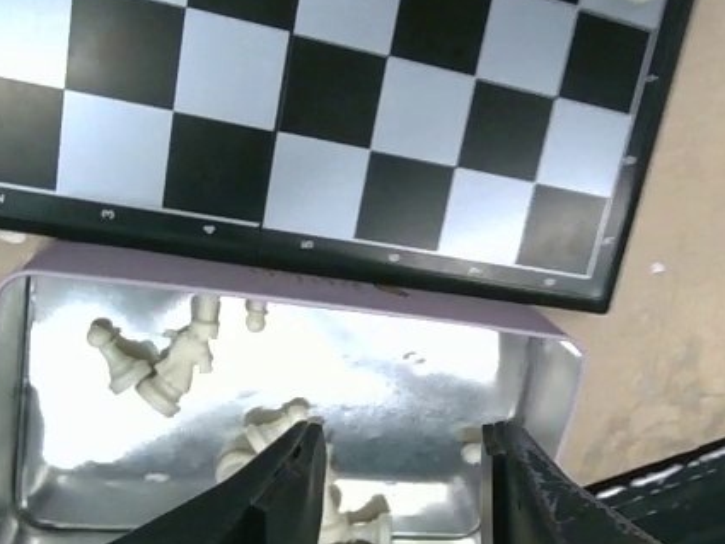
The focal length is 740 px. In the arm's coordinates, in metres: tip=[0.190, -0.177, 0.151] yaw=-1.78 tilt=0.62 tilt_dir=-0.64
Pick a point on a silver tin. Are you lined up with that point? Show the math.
Silver tin: at (4, 408)
Going straight down, the gripper lands at: (342, 313)
Error right in the image ≈ -0.108 m
Error up in the image ≈ -0.030 m
Image right, in the arm's axes = (cos(yaw), sin(yaw)) = (cos(-1.78), sin(-1.78)) = (-0.208, -0.978)
Image up, in the arm's axes = (-sin(yaw), cos(yaw)) = (0.978, -0.208)
Move = error right × image right + error up × image up = -0.108 × (-0.208, -0.978) + (-0.030) × (0.978, -0.208) = (-0.007, 0.112) m
Goal = tip + move = (0.190, -0.177) + (-0.007, 0.112) = (0.183, -0.065) m
Length of the move = √((-0.007)² + 0.112²) = 0.112 m
Lined up (within 0.02 m)? 0.112 ≥ 0.02, so no
